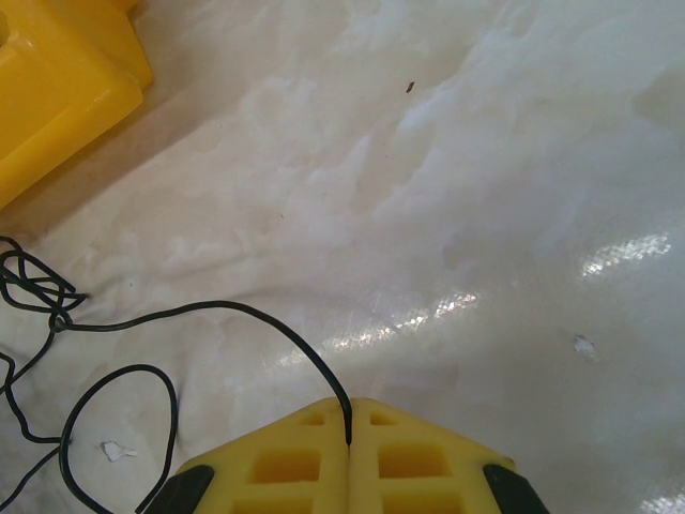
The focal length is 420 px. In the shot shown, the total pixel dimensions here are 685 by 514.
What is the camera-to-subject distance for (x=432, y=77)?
11.1 cm

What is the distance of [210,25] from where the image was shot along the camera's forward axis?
5.40 inches

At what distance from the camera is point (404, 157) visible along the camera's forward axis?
113 mm

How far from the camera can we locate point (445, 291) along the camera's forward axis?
0.355 ft

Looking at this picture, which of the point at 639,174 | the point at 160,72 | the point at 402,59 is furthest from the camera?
the point at 160,72

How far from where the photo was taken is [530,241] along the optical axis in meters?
0.101

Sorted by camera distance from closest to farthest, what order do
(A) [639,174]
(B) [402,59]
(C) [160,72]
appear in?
1. (A) [639,174]
2. (B) [402,59]
3. (C) [160,72]

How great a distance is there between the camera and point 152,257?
0.143m

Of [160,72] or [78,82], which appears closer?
[78,82]

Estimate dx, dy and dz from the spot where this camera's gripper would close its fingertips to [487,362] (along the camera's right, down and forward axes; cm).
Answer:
(3.5, -1.0, 1.1)

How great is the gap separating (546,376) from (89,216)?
159mm

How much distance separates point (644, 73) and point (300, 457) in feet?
0.357

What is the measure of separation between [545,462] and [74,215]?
173mm

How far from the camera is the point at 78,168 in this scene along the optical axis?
0.157 meters

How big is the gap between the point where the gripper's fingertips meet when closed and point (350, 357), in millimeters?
25

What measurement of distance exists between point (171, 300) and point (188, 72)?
76 millimetres

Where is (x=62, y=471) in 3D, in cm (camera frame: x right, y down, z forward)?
(-10.3, 7.7, 15.3)

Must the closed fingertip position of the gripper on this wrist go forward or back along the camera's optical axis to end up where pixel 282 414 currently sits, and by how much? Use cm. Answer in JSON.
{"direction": "forward", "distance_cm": 3.1}

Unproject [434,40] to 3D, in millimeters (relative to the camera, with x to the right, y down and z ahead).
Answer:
(24, -59, 111)

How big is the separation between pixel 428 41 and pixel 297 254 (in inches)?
2.69

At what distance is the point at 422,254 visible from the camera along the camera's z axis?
4.35 inches

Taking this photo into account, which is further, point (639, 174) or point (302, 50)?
point (302, 50)

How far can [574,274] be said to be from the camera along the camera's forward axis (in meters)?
0.098

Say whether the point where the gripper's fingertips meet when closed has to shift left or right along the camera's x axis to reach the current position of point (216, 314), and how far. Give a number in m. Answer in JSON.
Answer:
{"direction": "left", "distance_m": 0.040}

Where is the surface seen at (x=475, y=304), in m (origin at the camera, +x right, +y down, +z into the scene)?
(0.033, 0.011, 0.105)
